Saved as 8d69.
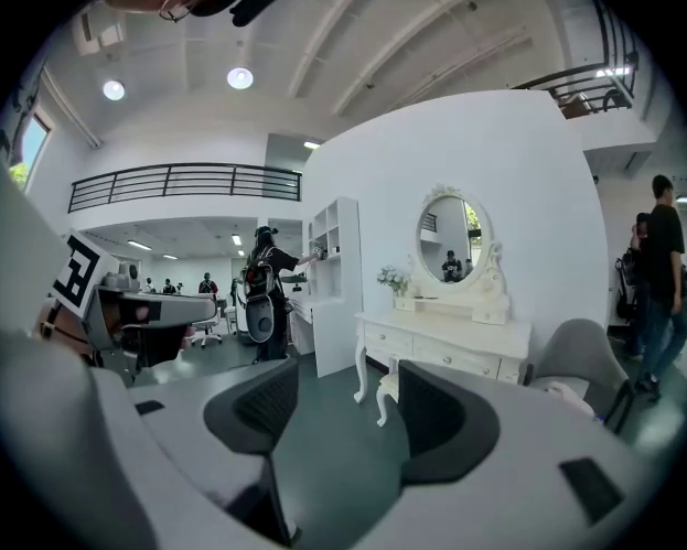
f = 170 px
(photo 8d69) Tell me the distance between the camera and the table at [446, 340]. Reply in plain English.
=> Measured from the camera, the table at [446, 340] is 0.59m away.
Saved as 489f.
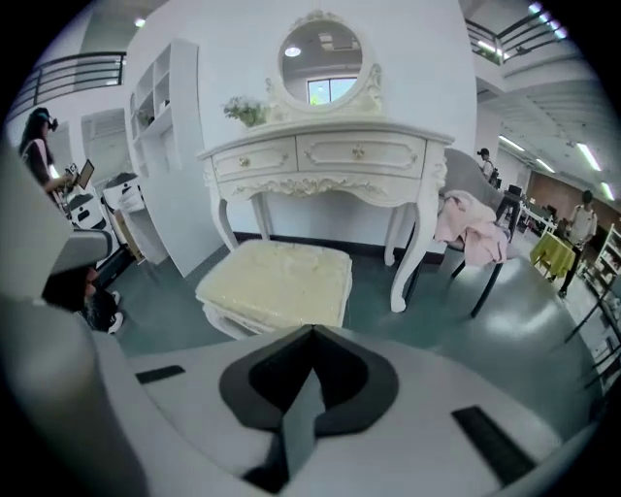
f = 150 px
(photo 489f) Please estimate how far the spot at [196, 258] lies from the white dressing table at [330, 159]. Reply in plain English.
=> The estimated distance from the white dressing table at [330, 159] to the spot at [196, 258] is 1.26m.
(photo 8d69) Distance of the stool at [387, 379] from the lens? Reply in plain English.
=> The stool at [387, 379] has a depth from the camera of 0.88m.
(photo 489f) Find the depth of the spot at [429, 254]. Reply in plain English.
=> The depth of the spot at [429, 254] is 0.93m.
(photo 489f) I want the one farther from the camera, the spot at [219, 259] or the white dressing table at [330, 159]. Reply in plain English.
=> Ranking the spot at [219, 259] and the white dressing table at [330, 159] by depth, the farther comes out as the spot at [219, 259].
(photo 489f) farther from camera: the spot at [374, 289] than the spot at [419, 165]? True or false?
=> true
